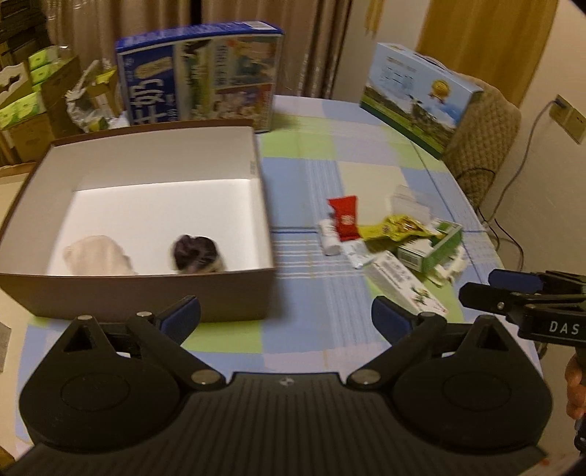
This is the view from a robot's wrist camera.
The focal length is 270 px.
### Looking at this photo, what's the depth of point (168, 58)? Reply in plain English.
The range from the camera to point (168, 58) is 13 inches.

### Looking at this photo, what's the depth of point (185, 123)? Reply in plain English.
The range from the camera to point (185, 123) is 14 inches.

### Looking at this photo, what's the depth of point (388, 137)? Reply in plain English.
The range from the camera to point (388, 137) is 24 inches.

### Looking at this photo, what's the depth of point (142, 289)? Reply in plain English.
The range from the camera to point (142, 289) is 8 inches.

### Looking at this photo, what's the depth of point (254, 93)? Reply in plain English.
The range from the camera to point (254, 93) is 18 inches.

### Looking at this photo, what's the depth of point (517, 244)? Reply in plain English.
The range from the camera to point (517, 244) is 29 inches.

